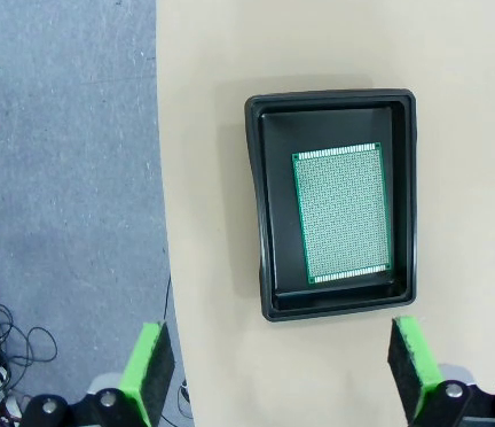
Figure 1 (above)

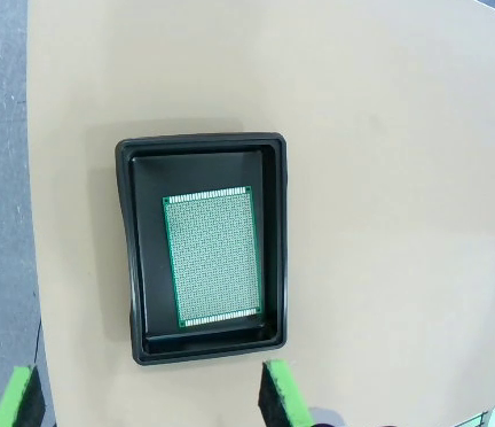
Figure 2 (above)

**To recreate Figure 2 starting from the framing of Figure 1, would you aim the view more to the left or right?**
right

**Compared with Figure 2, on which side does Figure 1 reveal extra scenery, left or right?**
left

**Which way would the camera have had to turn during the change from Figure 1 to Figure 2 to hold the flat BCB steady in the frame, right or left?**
left

